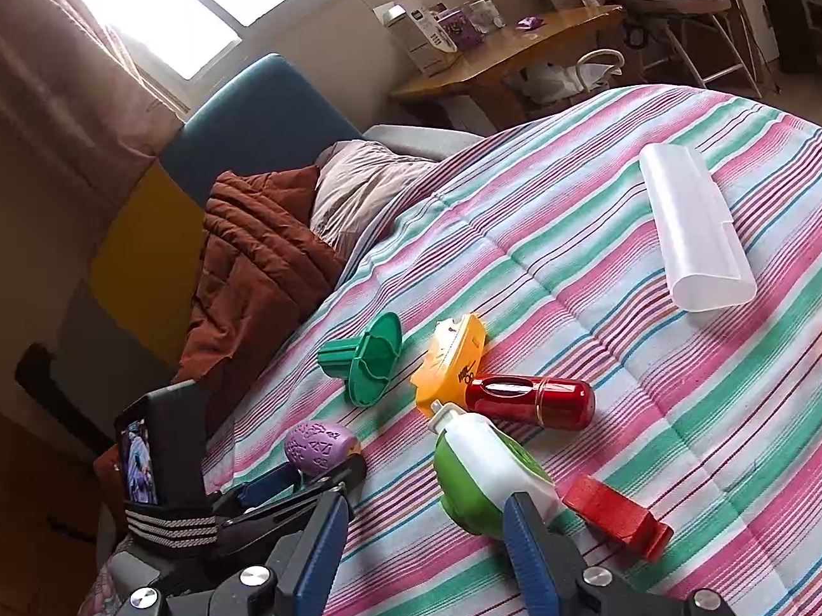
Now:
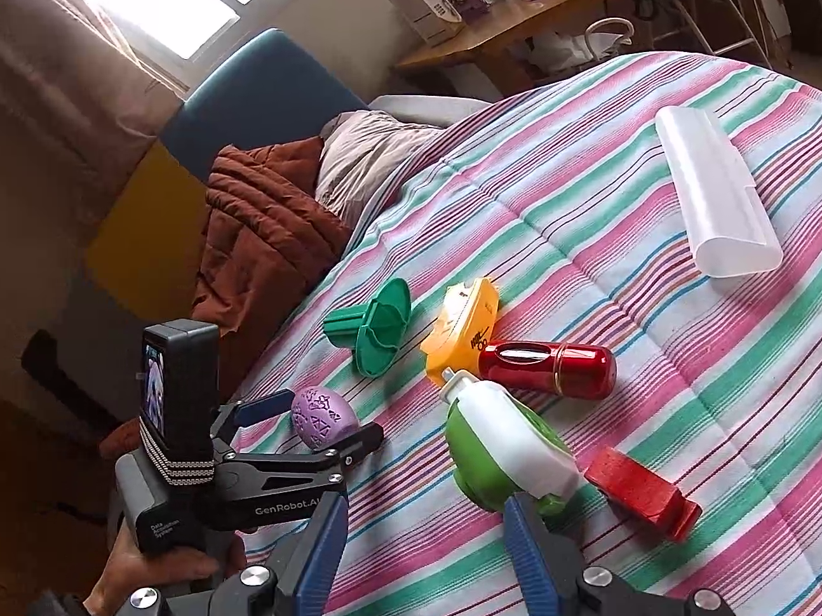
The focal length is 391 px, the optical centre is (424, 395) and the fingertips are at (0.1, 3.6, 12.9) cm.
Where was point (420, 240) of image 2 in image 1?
[411, 274]
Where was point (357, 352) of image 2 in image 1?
[349, 383]
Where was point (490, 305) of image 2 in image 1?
[477, 340]
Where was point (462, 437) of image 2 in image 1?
[448, 465]
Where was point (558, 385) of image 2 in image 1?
[539, 417]
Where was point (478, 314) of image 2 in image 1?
[465, 349]
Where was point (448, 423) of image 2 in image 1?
[435, 453]
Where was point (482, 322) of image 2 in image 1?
[469, 356]
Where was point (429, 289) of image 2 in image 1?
[420, 323]
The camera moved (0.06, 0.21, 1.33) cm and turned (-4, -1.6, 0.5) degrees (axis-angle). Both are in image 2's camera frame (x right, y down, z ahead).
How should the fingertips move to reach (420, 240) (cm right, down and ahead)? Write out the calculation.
In image 1: (411, 274)
Lens distortion: small
Without the rotation = (411, 274) rotated by (4, 1.6, -0.5) degrees = (421, 244)
Disparity in y = 244 - 240 = 4 px, too small to triangulate
Depth ≈ 31.8 cm
Right of the camera ≈ -0.4 cm
Down from the camera ≈ -13.4 cm
Offset = (right, down, depth) - fingertips = (-0.4, -13.4, 31.8) - (0.1, 3.6, 12.9) = (-0.5, -17.0, 18.9) cm
Between the fingers? no
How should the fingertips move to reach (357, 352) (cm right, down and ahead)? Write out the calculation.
In image 1: (349, 383)
Lens distortion: small
Without the rotation = (349, 383) rotated by (4, 1.6, -0.5) degrees = (360, 356)
Disparity in y = 356 - 352 = 4 px, too small to triangulate
Depth ≈ 26.2 cm
Right of the camera ≈ -4.6 cm
Down from the camera ≈ -3.0 cm
Offset = (right, down, depth) - fingertips = (-4.6, -3.0, 26.2) - (0.1, 3.6, 12.9) = (-4.7, -6.6, 13.3) cm
Between the fingers? no
